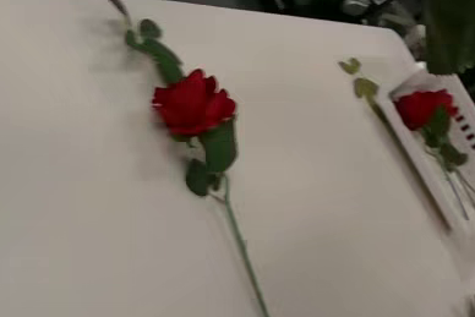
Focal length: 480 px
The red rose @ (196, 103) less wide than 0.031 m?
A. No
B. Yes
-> A.
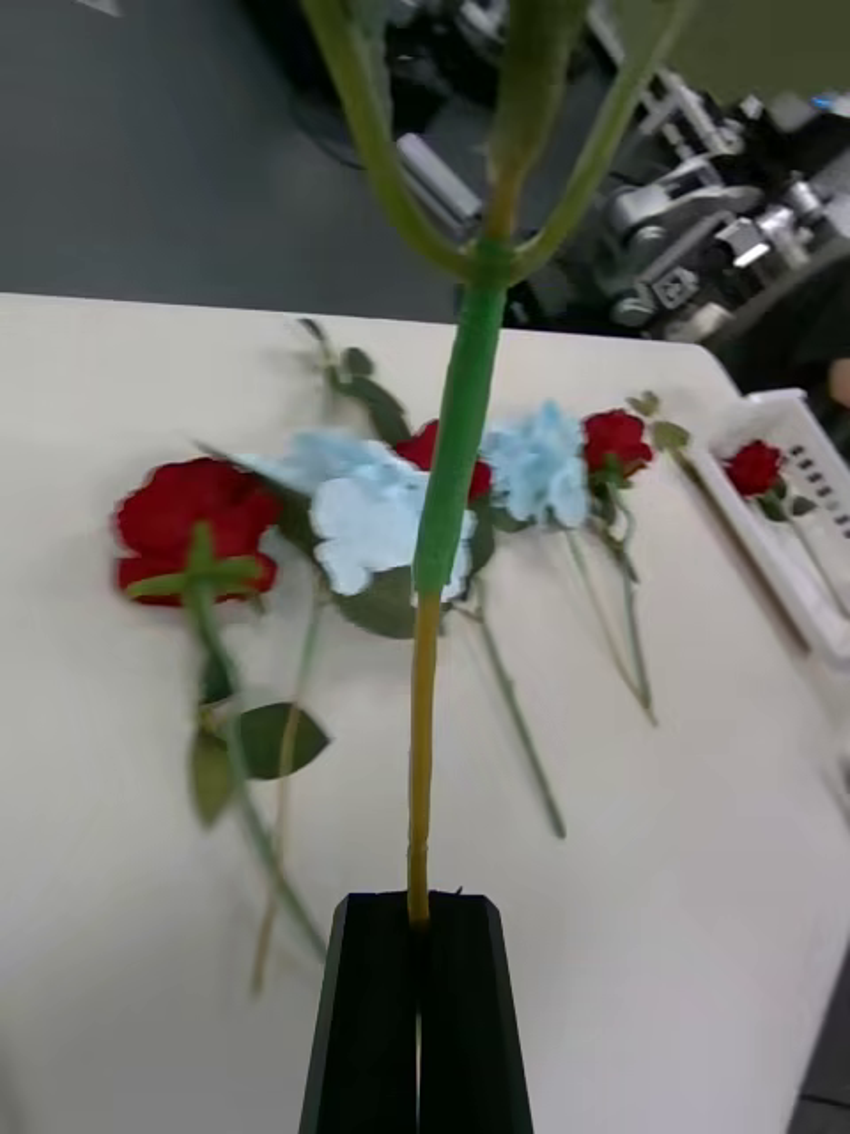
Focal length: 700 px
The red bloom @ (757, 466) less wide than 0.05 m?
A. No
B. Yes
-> A.
